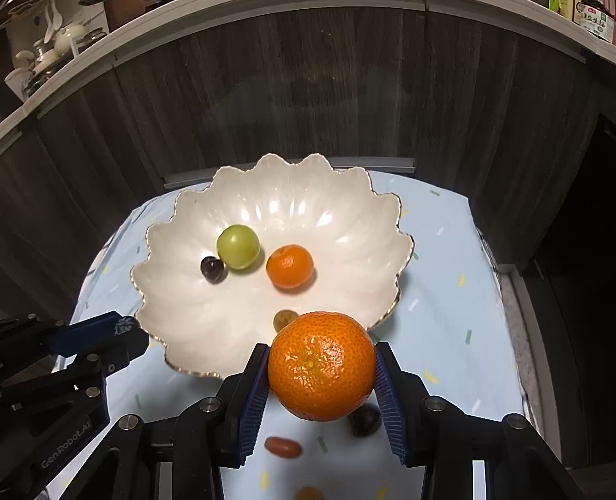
Seen from the camera, the green fruit @ [237, 248] lies at a depth of 29.7 centimeters.
From the viewpoint of this photo, the cloth @ [451, 327] is 24.5 centimeters away.
The photo places the brownish grape @ [309, 498] at a depth of 15.3 centimeters.
In the real scene, the green fruit @ [237, 248] and the dark cherry @ [364, 420] are separated by 20.8 centimeters, point to point.
